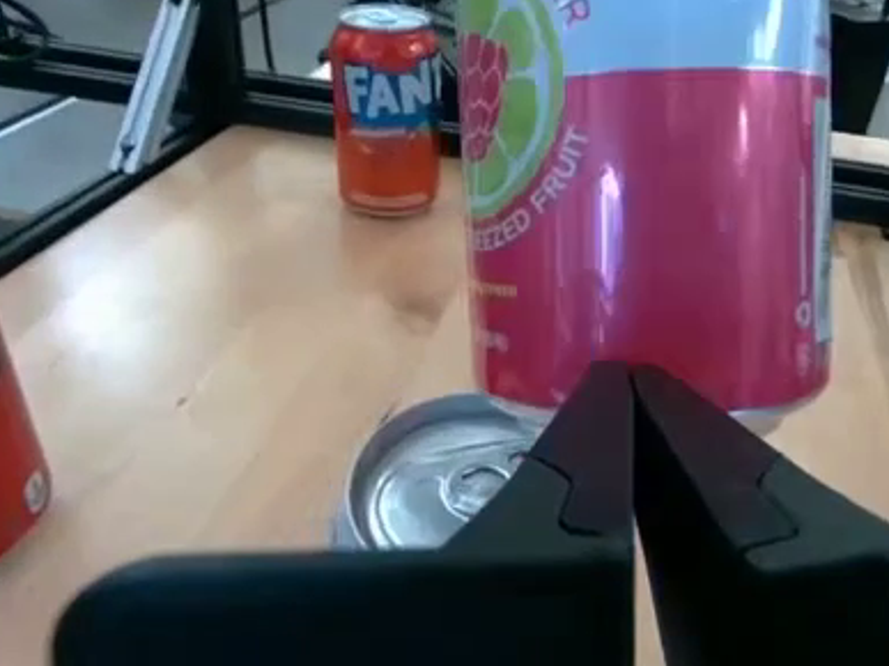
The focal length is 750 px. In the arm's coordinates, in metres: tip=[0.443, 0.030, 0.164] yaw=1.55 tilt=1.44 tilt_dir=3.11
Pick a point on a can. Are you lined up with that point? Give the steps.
Can: pixel (648, 138)
Where the gripper would land if lowered straight down: (625, 403)
Offset right in the picture ≈ -0.001 m
Offset up in the picture ≈ 0.015 m
Picture right, in the arm's axes = (cos(yaw), sin(yaw)) = (cos(1.55), sin(1.55)) = (0.021, 1.000)
Picture up, in the arm's axes = (-sin(yaw), cos(yaw)) = (-1.000, 0.021)
Move = offset right * picture right + offset up * picture up = -0.001 * (0.021, 1.000) + 0.015 * (-1.000, 0.021) = (-0.015, -0.001) m
New position = tip + move = (0.443, 0.030) + (-0.015, -0.001) = (0.428, 0.029) m
Distance to move = sqrt((-0.015)^2 + (-0.001)^2) = 0.015 m
Lined up (within 0.02 m)? 0.015 < 0.02, so yes
